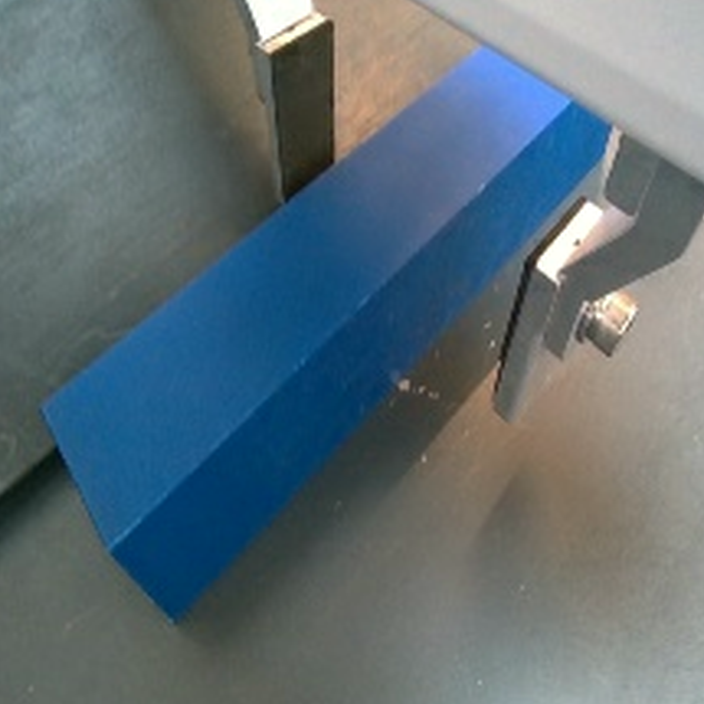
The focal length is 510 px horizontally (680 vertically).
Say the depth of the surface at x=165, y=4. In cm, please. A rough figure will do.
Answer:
About 17 centimeters from the camera.
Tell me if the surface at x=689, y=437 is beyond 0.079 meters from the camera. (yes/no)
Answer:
yes
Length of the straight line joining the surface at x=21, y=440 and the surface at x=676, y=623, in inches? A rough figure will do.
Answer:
Best guess: 7 inches.
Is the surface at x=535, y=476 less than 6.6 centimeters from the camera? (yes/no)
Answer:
no
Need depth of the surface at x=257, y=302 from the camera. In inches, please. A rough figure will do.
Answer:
Close to 5 inches.
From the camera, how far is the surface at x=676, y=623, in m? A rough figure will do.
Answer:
Looks like 0.12 meters.
